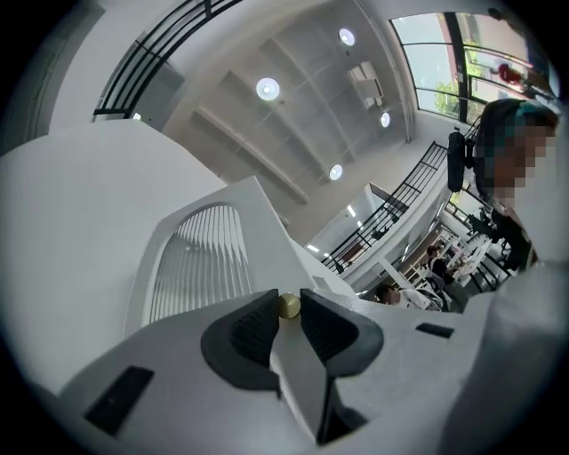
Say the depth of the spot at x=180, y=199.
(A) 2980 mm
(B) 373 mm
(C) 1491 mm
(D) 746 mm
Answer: (D)
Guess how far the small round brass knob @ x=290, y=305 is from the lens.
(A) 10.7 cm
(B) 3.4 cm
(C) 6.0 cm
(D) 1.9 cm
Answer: (A)
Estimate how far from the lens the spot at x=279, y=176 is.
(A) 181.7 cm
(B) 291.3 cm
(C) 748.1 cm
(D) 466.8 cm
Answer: (D)
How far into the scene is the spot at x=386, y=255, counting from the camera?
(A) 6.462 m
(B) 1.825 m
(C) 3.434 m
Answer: (C)
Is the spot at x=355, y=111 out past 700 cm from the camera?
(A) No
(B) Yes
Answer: (A)
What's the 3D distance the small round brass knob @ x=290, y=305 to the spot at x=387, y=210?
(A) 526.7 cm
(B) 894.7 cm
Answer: (A)
